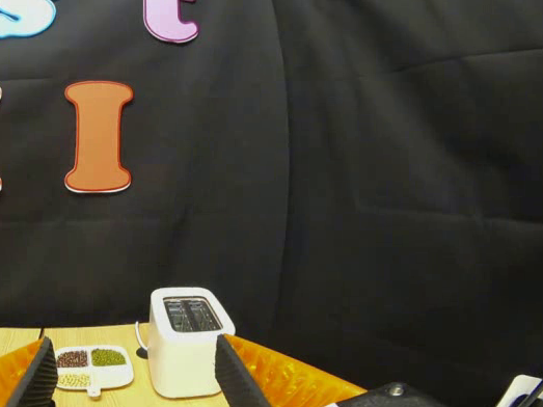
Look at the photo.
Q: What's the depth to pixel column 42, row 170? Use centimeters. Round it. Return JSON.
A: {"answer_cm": 63}
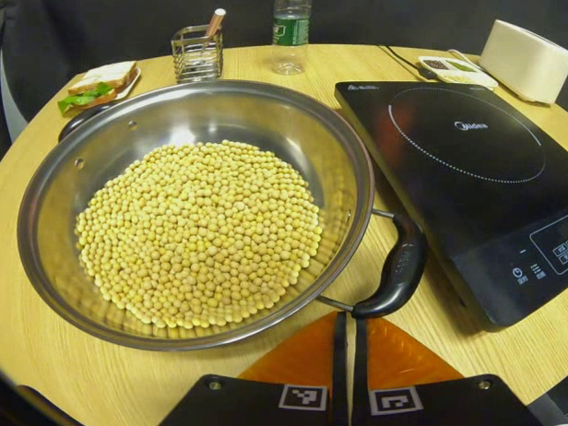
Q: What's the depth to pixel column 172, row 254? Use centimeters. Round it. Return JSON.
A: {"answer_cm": 22}
